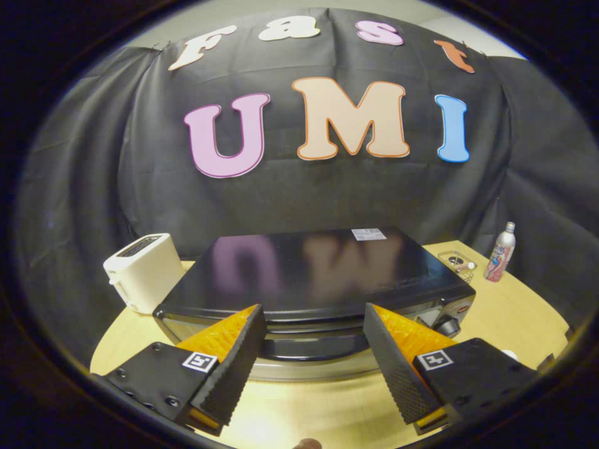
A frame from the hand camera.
Pixel (x=230, y=189) has a depth from the camera of 64 cm.
Along the camera's viewing axis, pixel (x=213, y=362) is 6 cm out.
Pixel (x=364, y=265) is at a depth of 21 cm.
From the viewpoint of this photo, pixel (x=343, y=181) is 60 cm away.
In this photo, of pixel (x=475, y=279) and pixel (x=210, y=338), the more distant one is pixel (x=475, y=279).
Pixel (x=309, y=194) appears at a camera distance of 63 cm.
